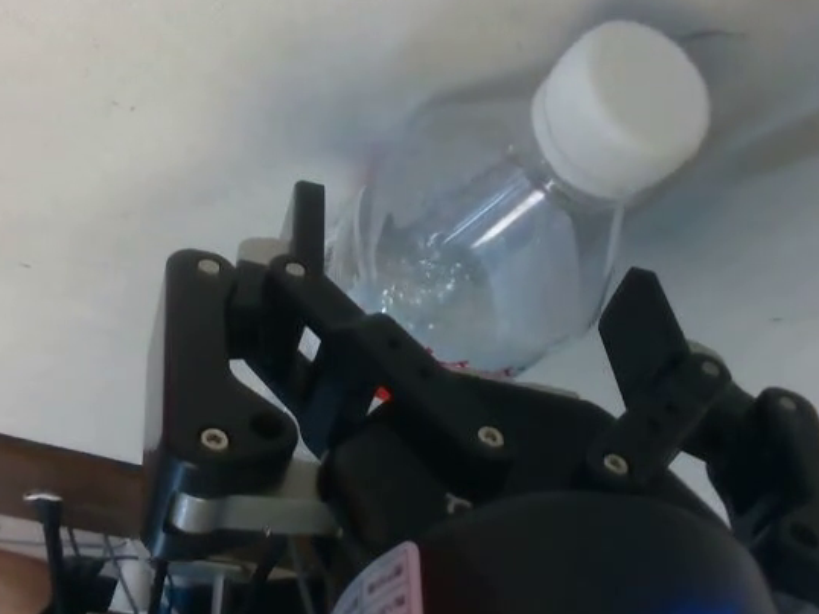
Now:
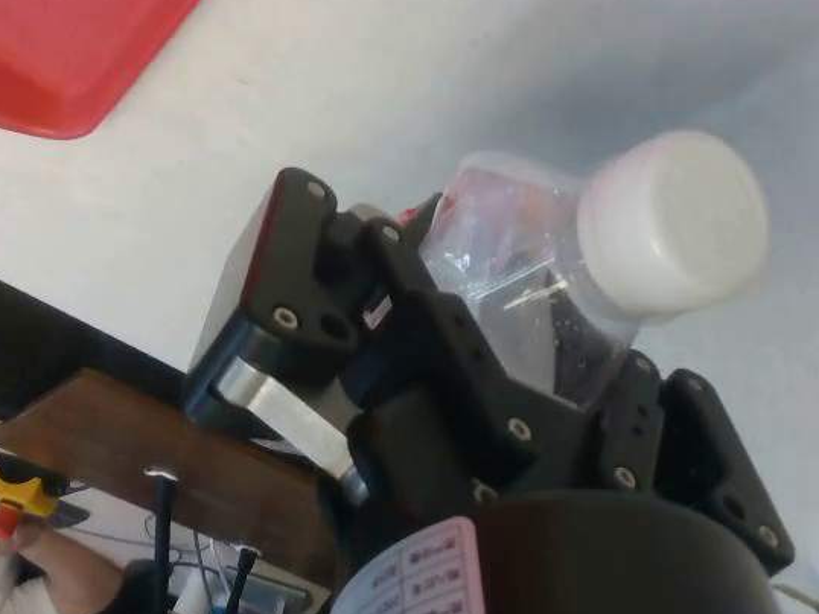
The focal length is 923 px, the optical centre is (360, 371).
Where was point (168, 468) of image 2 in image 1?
[48, 490]
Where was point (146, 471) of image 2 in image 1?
[26, 496]
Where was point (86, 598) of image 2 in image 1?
[23, 600]
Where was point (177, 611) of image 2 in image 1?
[113, 608]
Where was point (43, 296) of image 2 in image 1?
out of view
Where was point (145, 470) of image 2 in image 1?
[24, 494]
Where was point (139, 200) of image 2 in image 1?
out of view
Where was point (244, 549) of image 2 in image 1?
hidden
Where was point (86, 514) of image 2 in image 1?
out of view
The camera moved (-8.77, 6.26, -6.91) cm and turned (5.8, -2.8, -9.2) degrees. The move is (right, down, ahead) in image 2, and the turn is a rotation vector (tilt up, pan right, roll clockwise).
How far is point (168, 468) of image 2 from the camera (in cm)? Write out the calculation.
In image 1: (48, 490)
Lens distortion: small
Corrected for the turn = (48, 490) rotated by (-5.8, 2.8, 9.2) degrees = (71, 535)
Disparity in x = 71 − 168 = -97 px
Pixels from centre = 71 − 360 = -289 px
Depth = (focal length × move right − pixels from centre × move ahead) / disparity = (923 × (-8.77) − (-289) × (-6.91)) / (-97) = (-8094.71 − 1996.99) / (-97) = -10091.7 / (-97) = 104.0 cm
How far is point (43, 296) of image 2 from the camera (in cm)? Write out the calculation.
In image 1: out of view, so can't triangulate
Depth by eye ≈ 62.8 cm
